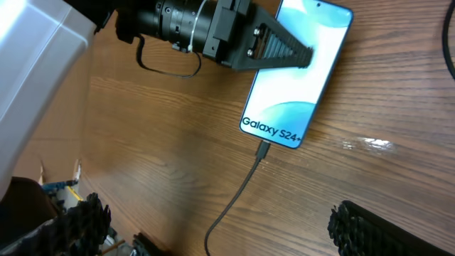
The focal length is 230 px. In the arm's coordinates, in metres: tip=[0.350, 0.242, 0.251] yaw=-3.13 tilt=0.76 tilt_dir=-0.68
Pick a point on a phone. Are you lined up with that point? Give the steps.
Phone: pixel (286, 91)
Where the gripper would land if lowered vertically: (342, 157)
Gap right in the picture ≈ -0.039 m
Gap up in the picture ≈ 0.078 m
Picture right, in the arm's axes = (cos(yaw), sin(yaw)) = (cos(-3.13), sin(-3.13)) = (-1.000, -0.012)
Picture up, in the arm's axes = (-sin(yaw), cos(yaw)) = (0.012, -1.000)
Move = gap right × picture right + gap up × picture up = -0.039 × (-1.000, -0.012) + 0.078 × (0.012, -1.000) = (0.040, -0.078) m
New position = tip + move = (0.350, 0.242) + (0.040, -0.078) = (0.390, 0.164) m
Distance to move = √(0.040² + (-0.078)²) = 0.088 m
Lined up (within 0.02 m)? 0.088 ≥ 0.02, so no
